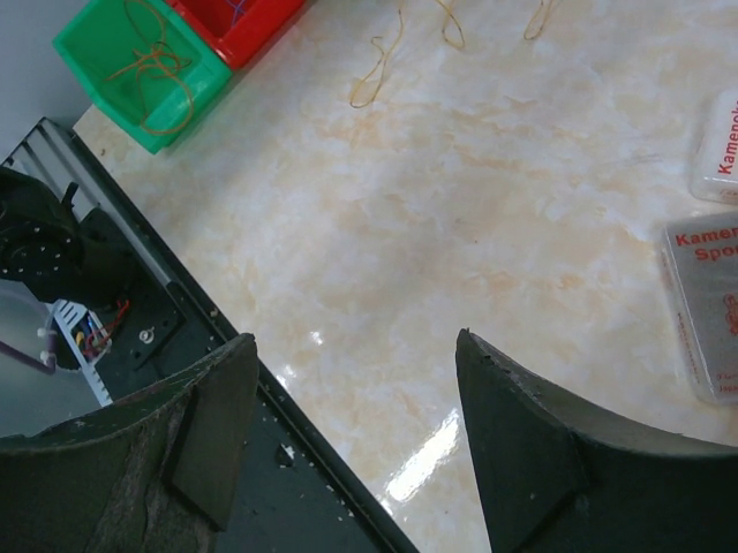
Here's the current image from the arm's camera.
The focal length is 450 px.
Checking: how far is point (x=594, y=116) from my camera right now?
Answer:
Estimated at 13.7 inches.
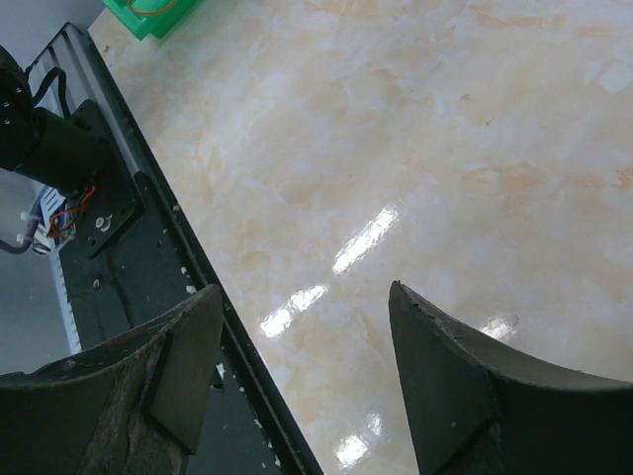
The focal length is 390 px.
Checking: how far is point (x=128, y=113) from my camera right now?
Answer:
Estimated at 16.0 inches.
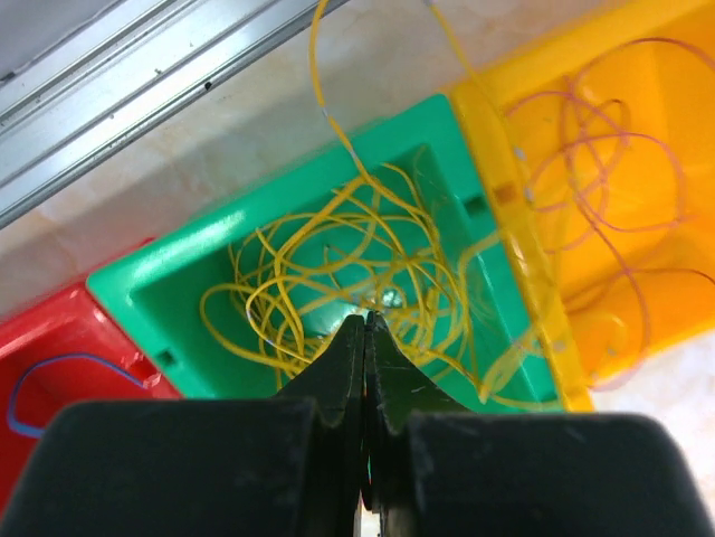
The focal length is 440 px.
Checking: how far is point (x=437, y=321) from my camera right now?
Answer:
Estimated at 9.1 inches.
